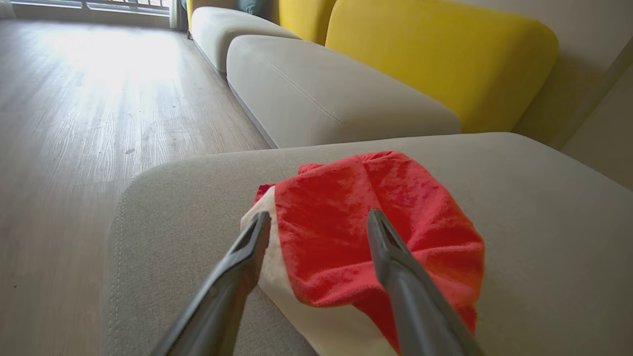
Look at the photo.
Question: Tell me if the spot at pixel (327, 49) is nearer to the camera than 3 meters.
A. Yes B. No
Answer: A. Yes

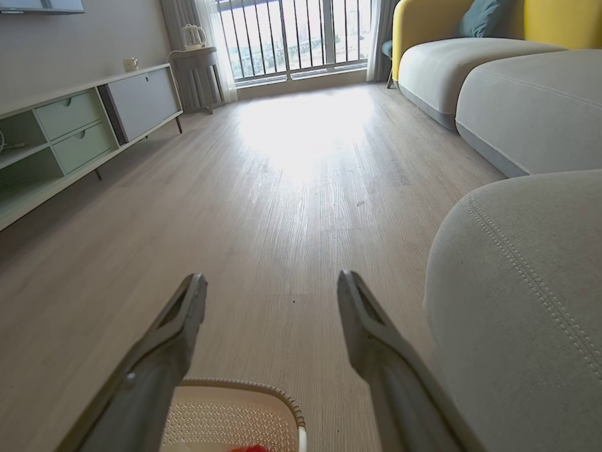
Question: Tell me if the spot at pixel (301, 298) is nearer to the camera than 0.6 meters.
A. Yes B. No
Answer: B. No

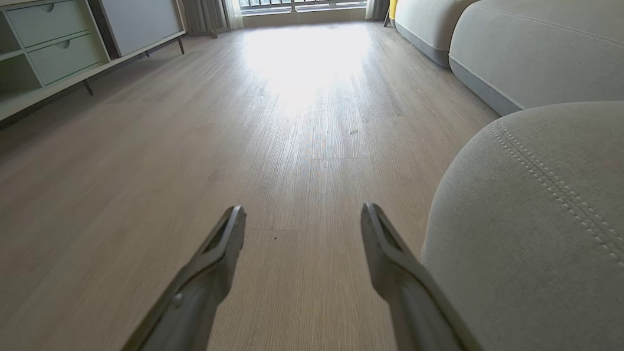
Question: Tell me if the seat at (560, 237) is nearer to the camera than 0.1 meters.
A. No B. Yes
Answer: A. No

